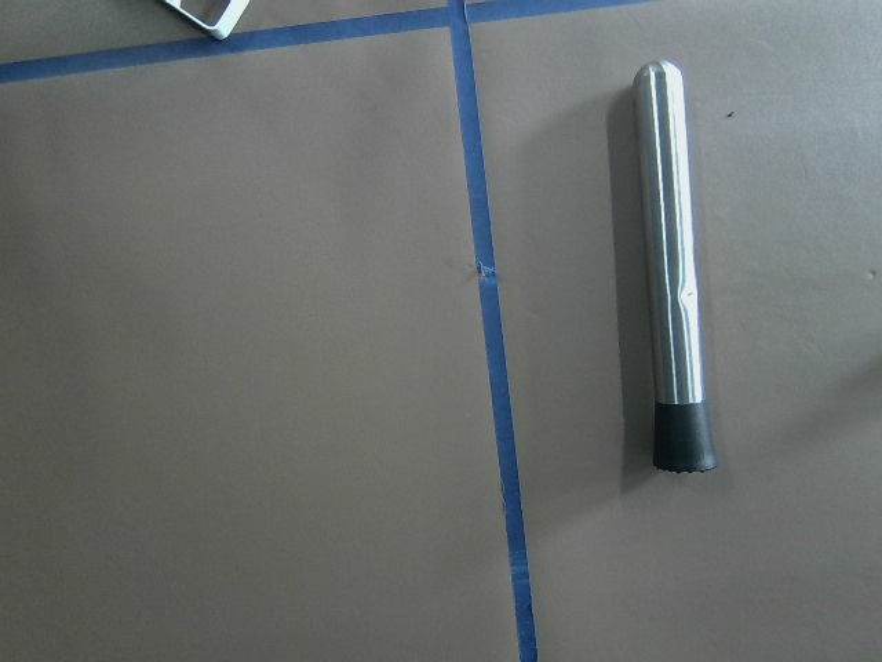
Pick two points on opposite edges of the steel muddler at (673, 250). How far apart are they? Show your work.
True size ≈ 20.8 cm
Endpoints: (663, 61), (685, 472)
Size in pixels = √((685 − 663)² + (472 − 61)²) = 412 px
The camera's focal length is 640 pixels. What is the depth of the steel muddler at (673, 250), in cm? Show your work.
Distance = focal length × true size ÷ size in pixels = 640 × 20.8 ÷ 412 = 32.3 cm
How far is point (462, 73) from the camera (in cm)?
33.5
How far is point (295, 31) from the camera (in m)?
0.333
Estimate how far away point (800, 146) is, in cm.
33.8
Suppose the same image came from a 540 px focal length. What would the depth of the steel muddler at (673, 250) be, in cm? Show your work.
Distance = focal length × true size ÷ size in pixels = 540 × 20.8 ÷ 412 = 27.3 cm
